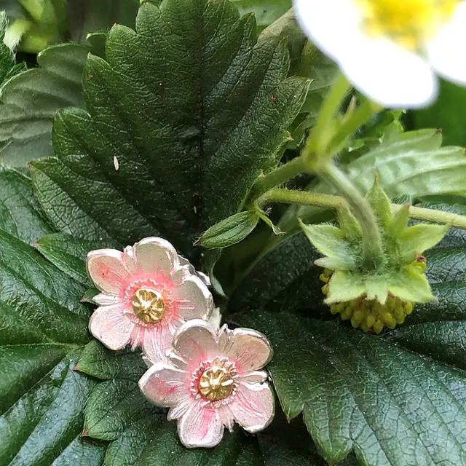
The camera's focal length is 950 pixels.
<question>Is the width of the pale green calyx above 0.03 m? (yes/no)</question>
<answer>no</answer>
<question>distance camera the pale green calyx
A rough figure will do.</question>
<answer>0.08 m</answer>
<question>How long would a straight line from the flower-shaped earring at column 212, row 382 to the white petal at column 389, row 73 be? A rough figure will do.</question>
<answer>0.04 m</answer>
